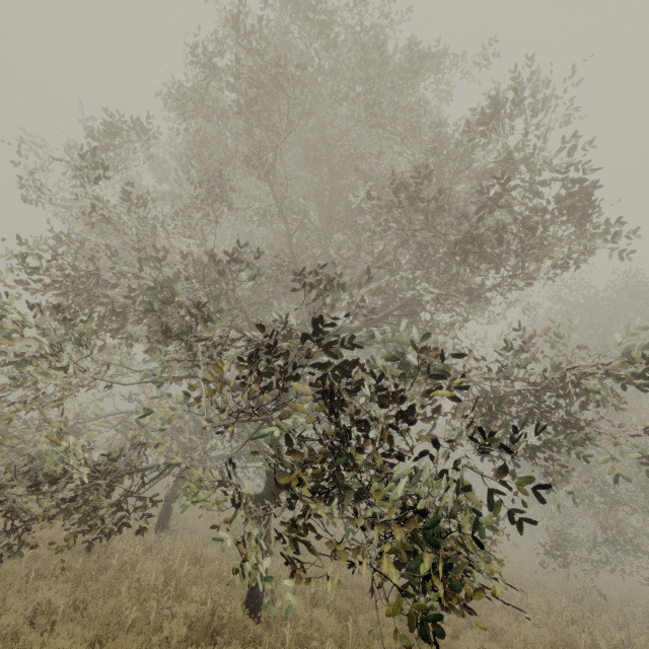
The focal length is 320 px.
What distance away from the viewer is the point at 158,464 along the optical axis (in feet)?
21.4

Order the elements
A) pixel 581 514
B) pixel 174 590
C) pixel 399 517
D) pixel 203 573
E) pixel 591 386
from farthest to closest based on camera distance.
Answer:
pixel 581 514
pixel 203 573
pixel 174 590
pixel 591 386
pixel 399 517

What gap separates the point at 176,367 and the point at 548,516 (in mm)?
16649

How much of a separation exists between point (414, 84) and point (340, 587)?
333 inches

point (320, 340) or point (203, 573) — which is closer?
point (320, 340)

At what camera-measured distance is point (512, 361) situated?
4.73m

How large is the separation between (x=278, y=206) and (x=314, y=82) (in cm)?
373

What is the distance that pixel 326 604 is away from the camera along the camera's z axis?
6996mm

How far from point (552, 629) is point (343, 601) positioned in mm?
5951

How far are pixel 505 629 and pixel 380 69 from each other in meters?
14.4

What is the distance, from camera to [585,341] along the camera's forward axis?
14336 millimetres

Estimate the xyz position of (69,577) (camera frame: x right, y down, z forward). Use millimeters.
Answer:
(-5327, 5284, 6777)

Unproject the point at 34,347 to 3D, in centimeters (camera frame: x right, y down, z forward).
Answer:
(-325, 26, 364)

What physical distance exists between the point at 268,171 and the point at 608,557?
1694 centimetres

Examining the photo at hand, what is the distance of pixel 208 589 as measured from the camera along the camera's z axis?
6832 millimetres

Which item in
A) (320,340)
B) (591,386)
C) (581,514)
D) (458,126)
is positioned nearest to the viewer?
(320,340)

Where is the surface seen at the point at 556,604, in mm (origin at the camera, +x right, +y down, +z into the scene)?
(7353, 8897, 10297)

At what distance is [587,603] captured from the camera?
11766 mm

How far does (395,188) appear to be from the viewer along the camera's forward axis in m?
6.21

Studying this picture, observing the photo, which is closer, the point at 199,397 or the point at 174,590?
the point at 199,397

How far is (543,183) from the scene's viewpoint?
543 cm

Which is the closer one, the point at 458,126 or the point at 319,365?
the point at 319,365

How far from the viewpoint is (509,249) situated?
22.3 feet
